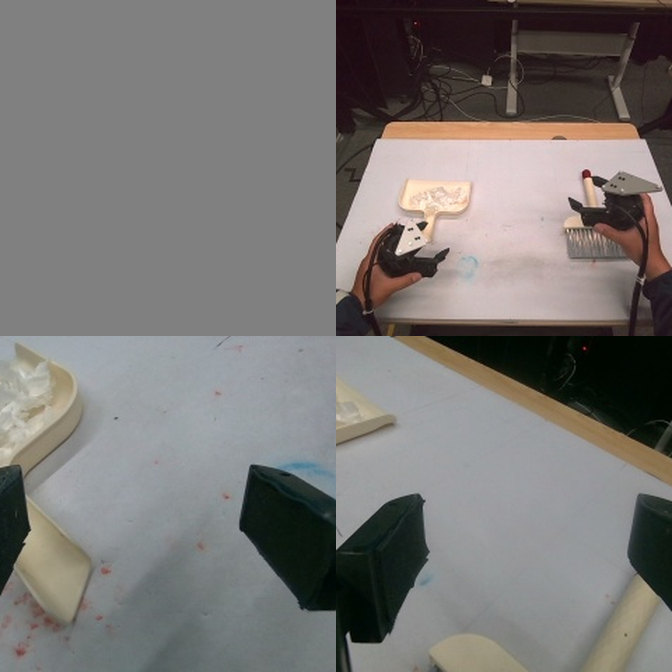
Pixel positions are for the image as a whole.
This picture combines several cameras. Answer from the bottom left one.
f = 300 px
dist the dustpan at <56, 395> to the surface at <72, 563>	4.5 in.
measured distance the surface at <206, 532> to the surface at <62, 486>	3.2 in.
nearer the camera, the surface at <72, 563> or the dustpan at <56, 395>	The surface at <72, 563>.
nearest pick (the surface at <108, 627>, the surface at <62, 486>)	The surface at <108, 627>.
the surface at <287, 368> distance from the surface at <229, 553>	4.9 in.
